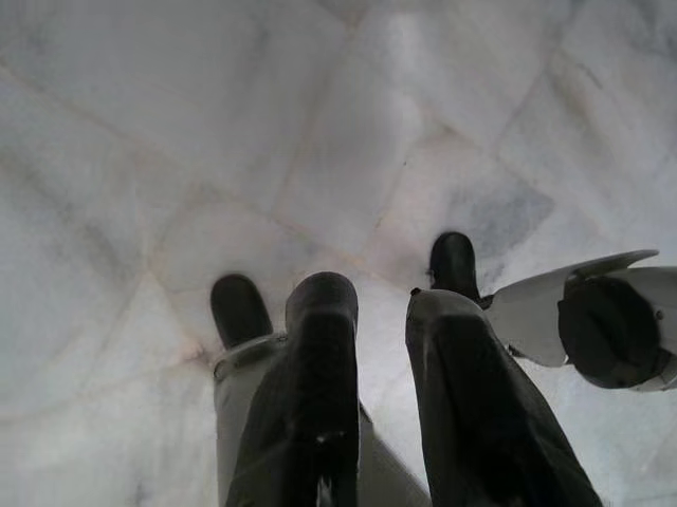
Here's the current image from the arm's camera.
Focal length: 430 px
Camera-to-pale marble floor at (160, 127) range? 57 centimetres
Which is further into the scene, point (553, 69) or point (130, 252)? point (553, 69)
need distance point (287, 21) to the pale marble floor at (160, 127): 23 centimetres
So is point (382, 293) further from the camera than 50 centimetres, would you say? yes
